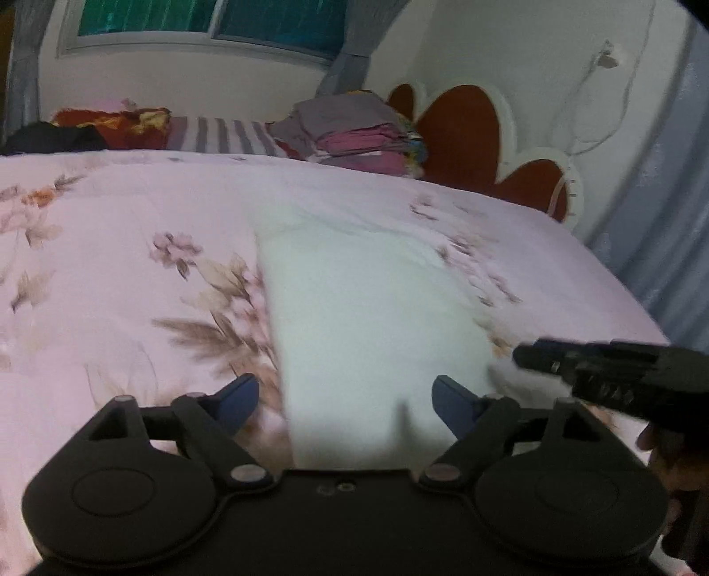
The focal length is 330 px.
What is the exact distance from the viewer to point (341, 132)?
1285 millimetres

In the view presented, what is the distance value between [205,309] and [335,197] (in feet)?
0.919

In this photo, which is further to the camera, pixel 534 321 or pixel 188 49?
pixel 188 49

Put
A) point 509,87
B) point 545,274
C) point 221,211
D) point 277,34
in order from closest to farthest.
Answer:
point 221,211 < point 545,274 < point 509,87 < point 277,34

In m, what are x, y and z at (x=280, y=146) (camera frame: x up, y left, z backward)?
(0.688, 0.306, -1.349)

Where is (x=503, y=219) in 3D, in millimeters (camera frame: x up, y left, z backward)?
(178, -347, -664)

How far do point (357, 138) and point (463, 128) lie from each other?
1.639ft

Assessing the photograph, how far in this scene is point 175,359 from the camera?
7.42 inches

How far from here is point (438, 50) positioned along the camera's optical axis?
1.442 meters

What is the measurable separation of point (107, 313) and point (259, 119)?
179.3 centimetres

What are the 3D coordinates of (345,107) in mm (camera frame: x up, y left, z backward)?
(928, 13, -1401)

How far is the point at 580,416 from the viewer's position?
7.4cm

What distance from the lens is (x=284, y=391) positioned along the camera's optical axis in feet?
0.645

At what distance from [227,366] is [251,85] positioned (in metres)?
1.814

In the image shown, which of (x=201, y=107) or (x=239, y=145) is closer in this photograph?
(x=239, y=145)

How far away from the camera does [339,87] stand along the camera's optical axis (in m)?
1.604

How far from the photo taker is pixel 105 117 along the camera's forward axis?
0.903 metres

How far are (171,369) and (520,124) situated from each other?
57.48 inches

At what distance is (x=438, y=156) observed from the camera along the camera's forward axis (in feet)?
4.751

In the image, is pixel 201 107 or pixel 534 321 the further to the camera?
pixel 201 107

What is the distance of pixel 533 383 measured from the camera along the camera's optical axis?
287mm

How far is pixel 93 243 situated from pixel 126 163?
0.629ft

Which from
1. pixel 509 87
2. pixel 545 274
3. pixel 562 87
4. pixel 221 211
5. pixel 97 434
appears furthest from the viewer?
pixel 509 87
